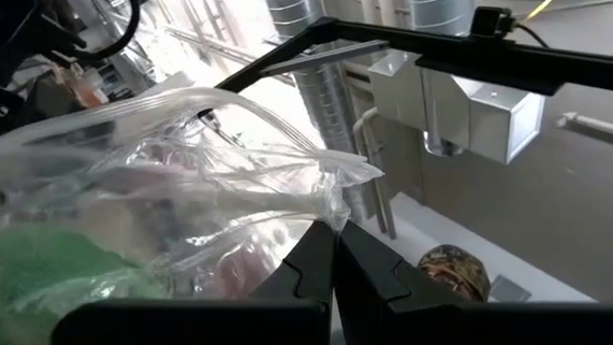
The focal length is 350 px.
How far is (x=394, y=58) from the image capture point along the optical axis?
2083 mm

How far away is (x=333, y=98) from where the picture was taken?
307.4 cm

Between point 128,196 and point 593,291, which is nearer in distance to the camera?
point 128,196

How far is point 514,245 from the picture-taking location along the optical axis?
8.681 ft

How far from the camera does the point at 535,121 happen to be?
1.675 meters

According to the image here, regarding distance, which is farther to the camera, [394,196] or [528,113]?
[394,196]

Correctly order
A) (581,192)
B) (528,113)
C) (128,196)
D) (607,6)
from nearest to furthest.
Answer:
(128,196)
(607,6)
(528,113)
(581,192)

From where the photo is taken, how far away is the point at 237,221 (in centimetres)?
13.4

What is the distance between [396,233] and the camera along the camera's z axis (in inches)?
133.71

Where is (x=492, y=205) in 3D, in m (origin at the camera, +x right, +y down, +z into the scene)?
(1.377, 0.247, 2.582)

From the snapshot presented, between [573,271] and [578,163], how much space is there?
3.096 ft

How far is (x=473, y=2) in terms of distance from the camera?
160.9 cm

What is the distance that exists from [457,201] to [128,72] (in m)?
4.118

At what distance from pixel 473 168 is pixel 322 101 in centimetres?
134.9

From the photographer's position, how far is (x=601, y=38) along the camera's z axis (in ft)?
4.575

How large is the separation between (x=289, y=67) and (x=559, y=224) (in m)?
2.205

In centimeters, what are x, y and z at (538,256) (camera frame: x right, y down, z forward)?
(167.8, 60.6, 251.4)

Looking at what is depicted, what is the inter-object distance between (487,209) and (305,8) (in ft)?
6.874

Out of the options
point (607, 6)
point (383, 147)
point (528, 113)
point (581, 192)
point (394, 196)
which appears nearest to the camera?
point (607, 6)

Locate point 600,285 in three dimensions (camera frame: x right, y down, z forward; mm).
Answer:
(1894, 726, 2239)

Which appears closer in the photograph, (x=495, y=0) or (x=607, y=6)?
(x=607, y=6)

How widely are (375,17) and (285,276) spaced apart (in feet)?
8.511

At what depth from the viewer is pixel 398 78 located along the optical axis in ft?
6.712
